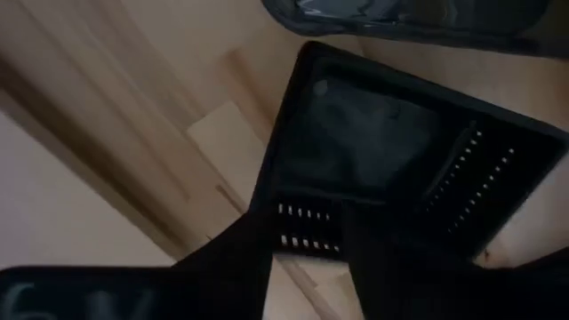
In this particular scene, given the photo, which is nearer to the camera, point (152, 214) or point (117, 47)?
point (117, 47)

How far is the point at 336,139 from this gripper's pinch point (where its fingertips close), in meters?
0.09

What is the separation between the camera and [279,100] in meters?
0.20

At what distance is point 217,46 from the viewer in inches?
7.17

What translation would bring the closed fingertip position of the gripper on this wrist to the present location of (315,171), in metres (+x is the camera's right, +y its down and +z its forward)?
(0.010, -0.013, 0.095)

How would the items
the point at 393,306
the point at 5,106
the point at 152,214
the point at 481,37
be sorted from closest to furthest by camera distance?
1. the point at 393,306
2. the point at 5,106
3. the point at 481,37
4. the point at 152,214

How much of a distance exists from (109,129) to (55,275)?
0.651ft

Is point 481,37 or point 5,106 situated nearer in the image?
point 5,106

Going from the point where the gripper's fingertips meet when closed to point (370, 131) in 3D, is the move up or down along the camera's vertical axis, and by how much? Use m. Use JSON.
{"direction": "up", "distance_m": 0.040}

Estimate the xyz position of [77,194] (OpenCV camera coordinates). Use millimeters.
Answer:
(-132, 20, 180)

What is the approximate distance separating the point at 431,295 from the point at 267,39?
0.17 meters

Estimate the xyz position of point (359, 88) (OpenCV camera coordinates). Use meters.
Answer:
(0.045, -0.046, 0.178)

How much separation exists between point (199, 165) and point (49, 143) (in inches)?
3.61

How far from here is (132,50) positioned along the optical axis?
0.18 metres

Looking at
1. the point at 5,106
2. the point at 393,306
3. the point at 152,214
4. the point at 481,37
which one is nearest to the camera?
the point at 393,306

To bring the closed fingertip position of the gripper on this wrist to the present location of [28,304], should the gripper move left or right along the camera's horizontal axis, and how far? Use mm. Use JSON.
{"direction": "left", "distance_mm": 42}

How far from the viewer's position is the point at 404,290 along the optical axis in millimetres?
62

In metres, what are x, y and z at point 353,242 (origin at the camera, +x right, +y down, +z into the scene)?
(0.021, 0.025, 0.092)

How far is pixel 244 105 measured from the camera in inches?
7.97

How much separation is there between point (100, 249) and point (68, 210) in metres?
0.04

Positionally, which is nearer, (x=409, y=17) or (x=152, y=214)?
(x=409, y=17)

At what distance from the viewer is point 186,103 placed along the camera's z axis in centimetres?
19.8

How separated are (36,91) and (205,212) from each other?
142 mm

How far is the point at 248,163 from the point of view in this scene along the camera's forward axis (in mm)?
225

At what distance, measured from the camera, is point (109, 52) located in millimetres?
178

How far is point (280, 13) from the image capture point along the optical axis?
6.68 inches

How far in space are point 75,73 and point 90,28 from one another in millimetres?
31
